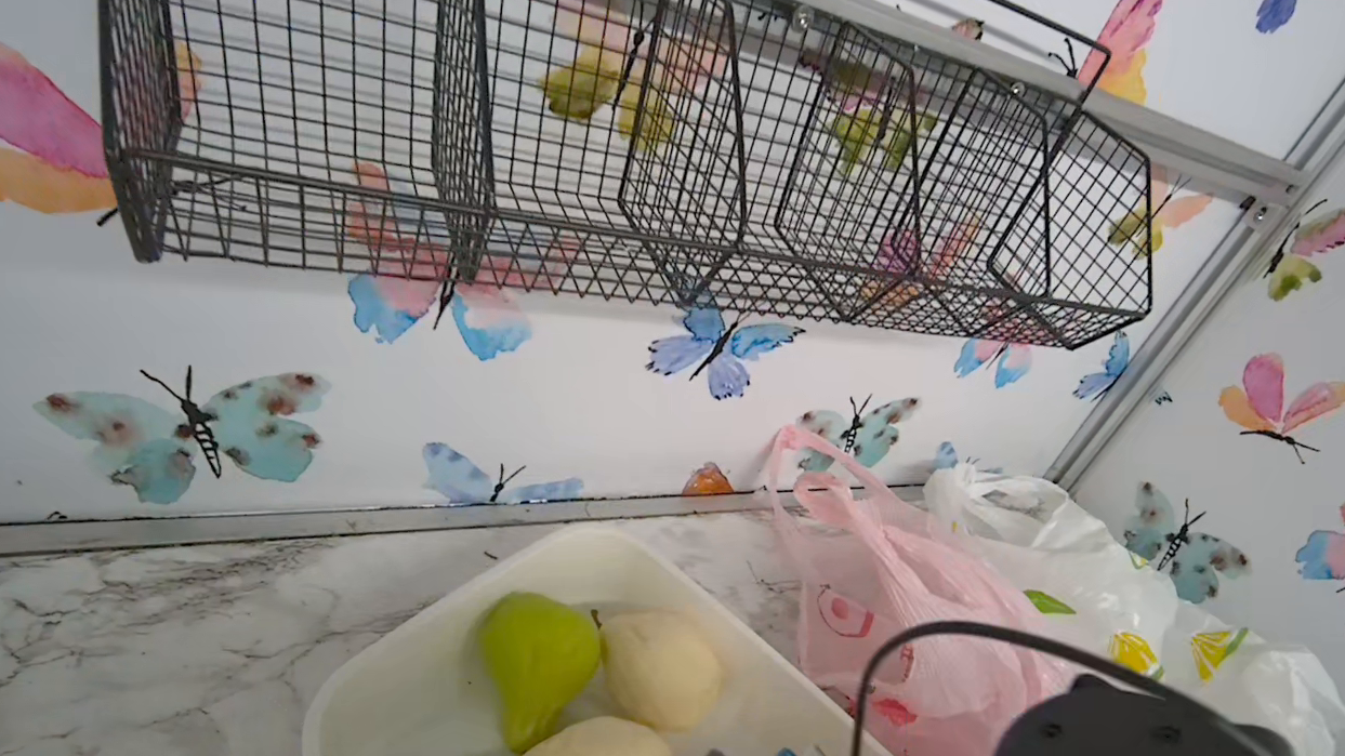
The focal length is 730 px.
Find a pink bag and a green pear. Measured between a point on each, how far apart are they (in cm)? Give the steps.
Pink bag: pixel (887, 572), depth ~ 48.1 cm
Green pear: pixel (541, 644), depth ~ 44.6 cm
Gap across the image ~ 22.2 cm
Depth gap = 48.1 - 44.6 = 3.5 cm
Total distance = sqrt(gap across the image**2 + depth gap**2) = sqrt(22.2**2 + 3.5**2) = 22.5 cm
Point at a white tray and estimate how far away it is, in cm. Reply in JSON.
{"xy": [404, 716], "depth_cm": 44.0}
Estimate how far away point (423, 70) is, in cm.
37.5
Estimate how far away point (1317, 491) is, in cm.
74.5
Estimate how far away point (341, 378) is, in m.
0.489
